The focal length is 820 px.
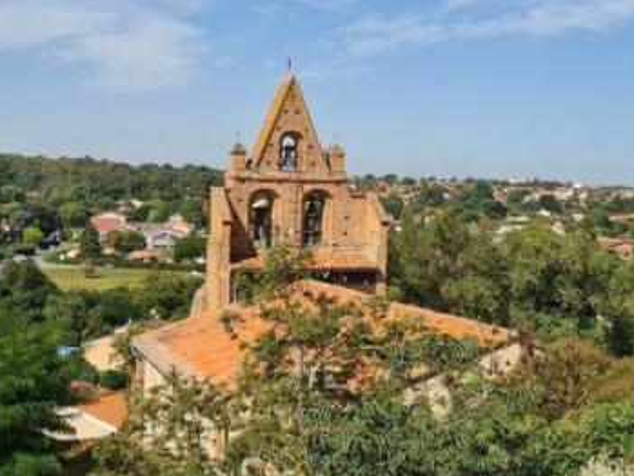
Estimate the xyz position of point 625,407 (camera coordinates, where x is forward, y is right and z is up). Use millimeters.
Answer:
(10411, 3960, -2178)

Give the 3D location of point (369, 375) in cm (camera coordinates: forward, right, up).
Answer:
(1177, 76, -198)

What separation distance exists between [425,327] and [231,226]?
8.26 m

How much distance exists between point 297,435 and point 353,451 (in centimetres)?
163

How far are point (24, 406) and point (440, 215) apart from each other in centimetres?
1440

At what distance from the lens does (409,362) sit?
1082cm

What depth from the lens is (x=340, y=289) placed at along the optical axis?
1660 cm

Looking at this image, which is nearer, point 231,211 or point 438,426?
point 438,426

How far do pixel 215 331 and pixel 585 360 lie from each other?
7488 millimetres

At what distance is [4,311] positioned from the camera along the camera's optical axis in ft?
57.6

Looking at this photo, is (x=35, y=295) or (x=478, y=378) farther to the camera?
(x=35, y=295)

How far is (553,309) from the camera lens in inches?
1022

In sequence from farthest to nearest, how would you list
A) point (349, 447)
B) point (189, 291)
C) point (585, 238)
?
point (189, 291) → point (585, 238) → point (349, 447)

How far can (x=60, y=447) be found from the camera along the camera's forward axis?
53.4 ft

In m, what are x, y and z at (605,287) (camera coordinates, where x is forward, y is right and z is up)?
(27.03, 9.62, -1.67)

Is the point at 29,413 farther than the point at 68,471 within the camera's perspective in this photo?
No

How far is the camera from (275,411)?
1020 cm

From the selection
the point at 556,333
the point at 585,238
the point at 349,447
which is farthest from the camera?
the point at 585,238

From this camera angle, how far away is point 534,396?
34.1 feet

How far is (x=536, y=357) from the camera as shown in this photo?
49.1 feet

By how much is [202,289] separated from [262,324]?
7878 millimetres

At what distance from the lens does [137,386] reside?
18.4m

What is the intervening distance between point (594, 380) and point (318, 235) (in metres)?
7.64
